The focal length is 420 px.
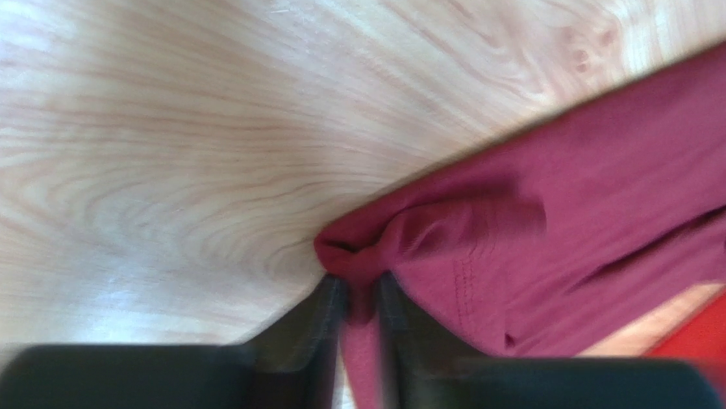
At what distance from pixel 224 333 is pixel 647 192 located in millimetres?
209

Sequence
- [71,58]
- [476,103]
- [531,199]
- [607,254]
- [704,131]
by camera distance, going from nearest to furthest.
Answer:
[71,58]
[476,103]
[531,199]
[704,131]
[607,254]

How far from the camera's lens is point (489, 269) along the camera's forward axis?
0.188 m

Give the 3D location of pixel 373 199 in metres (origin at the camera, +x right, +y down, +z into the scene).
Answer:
(0.003, -0.001, 0.139)

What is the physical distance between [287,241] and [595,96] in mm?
123

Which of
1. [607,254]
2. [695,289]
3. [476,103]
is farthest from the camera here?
[695,289]

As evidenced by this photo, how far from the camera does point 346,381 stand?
20.5 centimetres

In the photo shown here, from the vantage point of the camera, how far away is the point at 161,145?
0.324 feet

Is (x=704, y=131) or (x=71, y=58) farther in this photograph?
(x=704, y=131)

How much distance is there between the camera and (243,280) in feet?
0.446

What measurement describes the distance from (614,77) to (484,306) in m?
0.115

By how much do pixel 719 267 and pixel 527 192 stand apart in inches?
10.89

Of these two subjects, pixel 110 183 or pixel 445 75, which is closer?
pixel 110 183

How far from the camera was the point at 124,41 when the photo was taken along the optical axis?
0.275 ft

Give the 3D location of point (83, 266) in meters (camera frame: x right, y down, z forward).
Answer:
(-0.073, 0.016, 0.108)

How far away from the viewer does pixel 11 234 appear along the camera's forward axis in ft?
0.314

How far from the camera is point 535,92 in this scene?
14.1 centimetres

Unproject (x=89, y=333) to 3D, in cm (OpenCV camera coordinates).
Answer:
(-8.1, 3.8, 12.2)

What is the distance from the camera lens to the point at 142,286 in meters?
0.120

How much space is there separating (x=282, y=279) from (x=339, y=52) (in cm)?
7.7

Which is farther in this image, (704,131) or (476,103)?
(704,131)

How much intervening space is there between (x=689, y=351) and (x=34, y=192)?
0.569 meters

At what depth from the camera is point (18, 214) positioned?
0.094m
